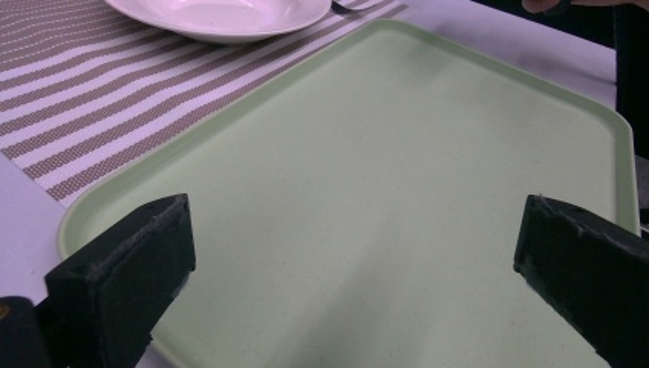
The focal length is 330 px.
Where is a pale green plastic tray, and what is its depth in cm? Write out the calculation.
Position in the image: (398, 190)
Opposite edges: (84, 193), (634, 193)
Apparent size = 634 − 84 = 550 px
Actual size ≈ 35.1 cm
Distance = focal length × actual size ÷ apparent size = 330 × 35.1 ÷ 550 = 21.1 cm
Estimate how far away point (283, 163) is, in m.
0.217
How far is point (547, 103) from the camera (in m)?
0.320
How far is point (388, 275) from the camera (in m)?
0.176
